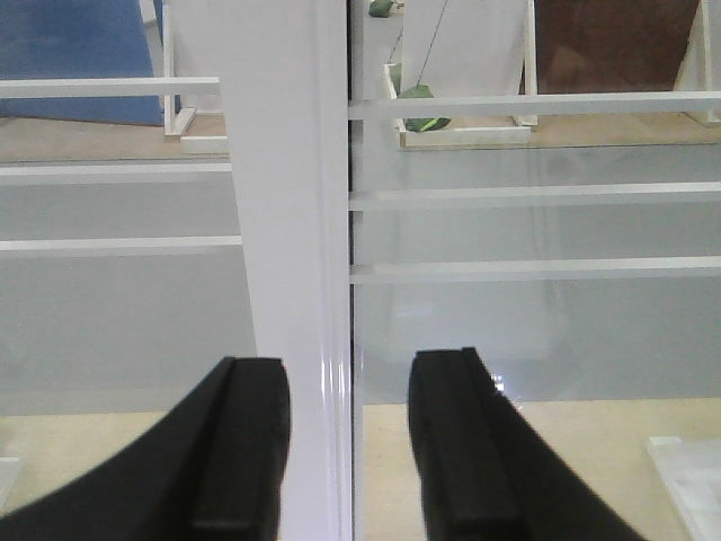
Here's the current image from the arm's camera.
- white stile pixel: (288, 225)
